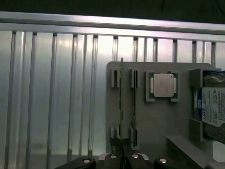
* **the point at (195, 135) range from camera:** 288 mm
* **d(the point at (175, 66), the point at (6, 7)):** 1313 mm
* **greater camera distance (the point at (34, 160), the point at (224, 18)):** The point at (224, 18)
